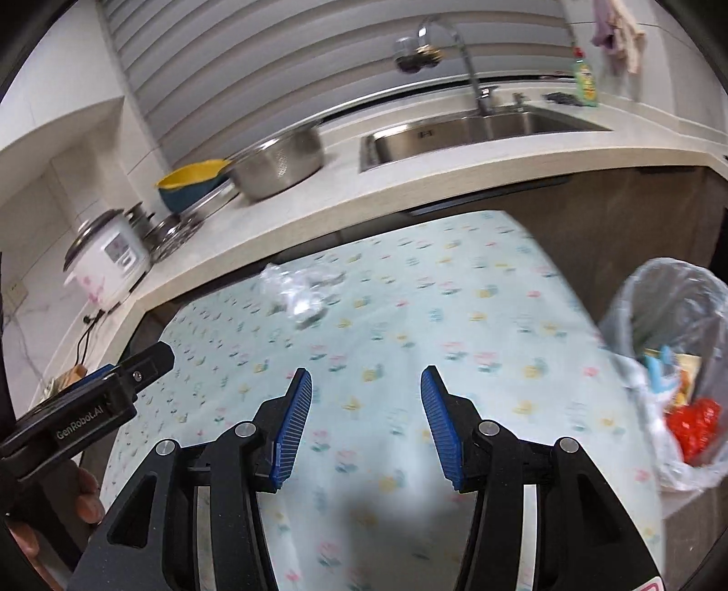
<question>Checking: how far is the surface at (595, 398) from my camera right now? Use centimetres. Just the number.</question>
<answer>14.7</answer>
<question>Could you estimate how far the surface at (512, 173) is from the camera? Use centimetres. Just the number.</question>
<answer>34.0</answer>
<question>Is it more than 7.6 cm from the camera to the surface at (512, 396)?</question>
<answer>yes</answer>
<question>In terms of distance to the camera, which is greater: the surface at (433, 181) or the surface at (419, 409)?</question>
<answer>surface at (433, 181)</answer>
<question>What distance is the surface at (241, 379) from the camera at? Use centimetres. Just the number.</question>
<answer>29.7</answer>
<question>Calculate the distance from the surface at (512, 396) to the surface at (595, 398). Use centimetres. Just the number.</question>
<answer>6.8</answer>
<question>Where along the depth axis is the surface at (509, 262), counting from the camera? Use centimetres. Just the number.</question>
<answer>27.7</answer>
